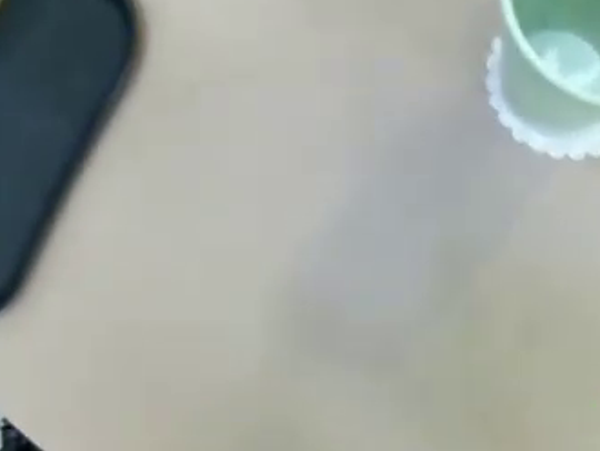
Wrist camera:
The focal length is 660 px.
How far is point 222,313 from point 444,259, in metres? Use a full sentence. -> distance from point 222,313 to point 444,259 is roughly 0.142 m
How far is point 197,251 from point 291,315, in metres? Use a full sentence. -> distance from point 197,251 to point 291,315 is roughly 0.073 m
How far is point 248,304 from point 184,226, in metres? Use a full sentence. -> distance from point 248,304 to point 184,226 is roughly 0.064 m
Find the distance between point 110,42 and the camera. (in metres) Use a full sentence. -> The camera depth at point 110,42 is 0.422 m.
